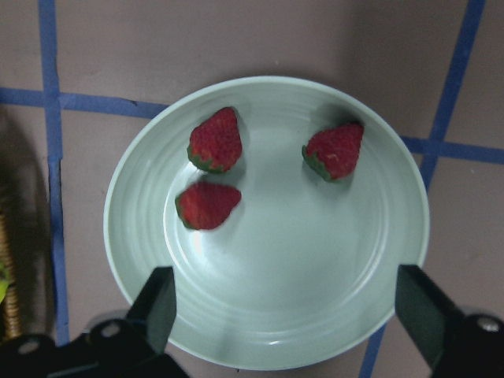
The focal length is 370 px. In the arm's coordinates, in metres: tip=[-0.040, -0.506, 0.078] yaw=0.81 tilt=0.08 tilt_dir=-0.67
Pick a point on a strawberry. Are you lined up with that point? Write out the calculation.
Strawberry: at (214, 150)
Going straight down, the gripper lands at: (278, 213)
Error right in the image ≈ -0.034 m
Error up in the image ≈ 0.046 m
Image right, in the arm's axes = (cos(yaw), sin(yaw)) = (cos(0.81), sin(0.81)) = (0.689, 0.724)
Image up, in the arm's axes = (-sin(yaw), cos(yaw)) = (-0.724, 0.689)
Move = error right · image right + error up · image up = -0.034 · (0.689, 0.724) + 0.046 · (-0.724, 0.689) = (-0.057, 0.007) m
Goal = tip + move = (-0.040, -0.506) + (-0.057, 0.007) = (-0.097, -0.499) m
Length of the move = √((-0.057)² + 0.007²) = 0.057 m
Lined up (within 0.02 m)? 0.057 ≥ 0.02, so no
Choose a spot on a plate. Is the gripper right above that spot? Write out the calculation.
Plate: at (286, 287)
Going straight down, the gripper lands at: (278, 213)
Error right in the image ≈ 0.005 m
Error up in the image ≈ -0.053 m
Image right, in the arm's axes = (cos(yaw), sin(yaw)) = (cos(0.81), sin(0.81)) = (0.689, 0.724)
Image up, in the arm's axes = (-sin(yaw), cos(yaw)) = (-0.724, 0.689)
Move = error right · image right + error up · image up = 0.005 · (0.689, 0.724) + (-0.053) · (-0.724, 0.689) = (0.042, -0.033) m
Goal = tip + move = (-0.040, -0.506) + (0.042, -0.033) = (0.002, -0.539) m
Length of the move = √(0.042² + (-0.033)²) = 0.053 m
Lined up (within 0.02 m)? 0.053 ≥ 0.02, so no
